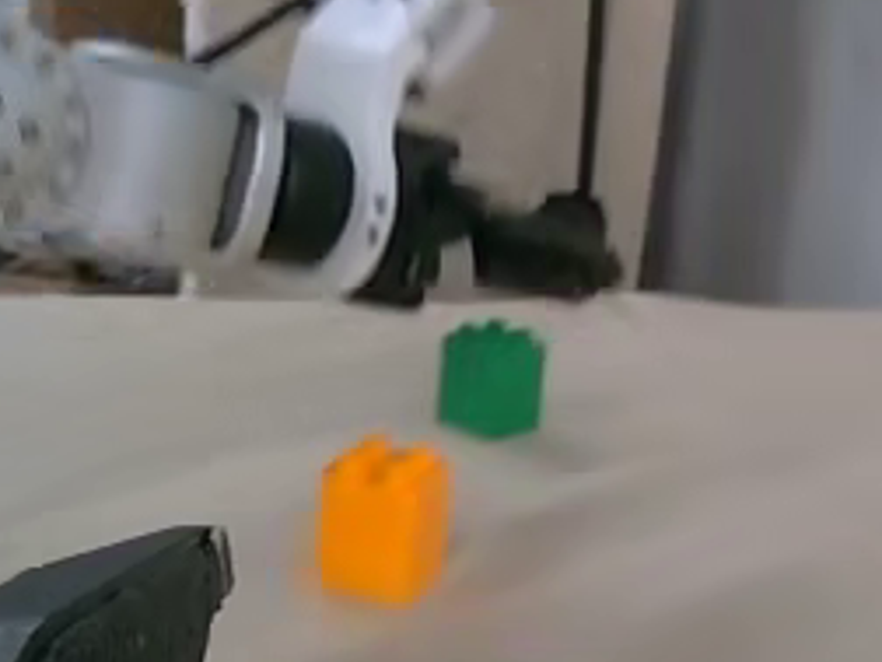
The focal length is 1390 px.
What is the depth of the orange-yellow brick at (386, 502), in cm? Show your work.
Actual size ≈ 4.7 cm
Endpoints: (372, 602), (394, 446)
Size in pixels = √((394 − 372)² + (602 − 446)²) = 158 px
Depth = focal length × actual size / size in pixels = 1390 × 4.7 / 158 = 41.3 cm
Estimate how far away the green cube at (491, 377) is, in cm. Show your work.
Actual size ≈ 4.4 cm
Endpoints: (487, 435), (495, 323)
Size in pixels = √((495 − 487)² + (435 − 323)²) = 112 px
Depth = focal length × actual size / size in pixels = 1390 × 4.4 / 112 = 54.6 cm
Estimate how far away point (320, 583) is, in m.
0.41
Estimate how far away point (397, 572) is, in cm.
40.6
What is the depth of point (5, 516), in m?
0.42
